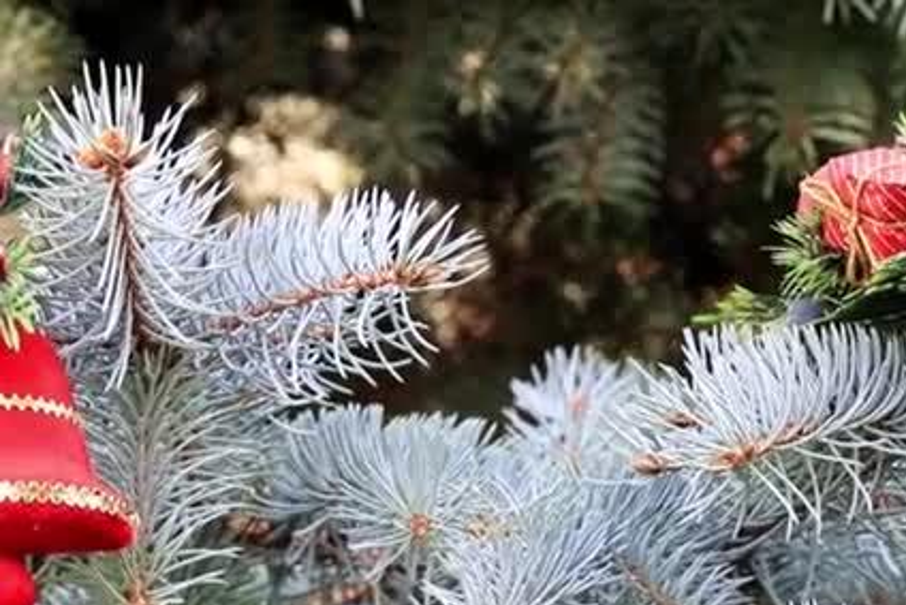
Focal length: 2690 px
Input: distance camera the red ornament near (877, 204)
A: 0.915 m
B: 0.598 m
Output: B
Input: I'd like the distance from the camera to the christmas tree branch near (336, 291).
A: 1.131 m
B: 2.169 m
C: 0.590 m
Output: C
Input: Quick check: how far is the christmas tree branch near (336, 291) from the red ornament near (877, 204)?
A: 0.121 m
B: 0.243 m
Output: A
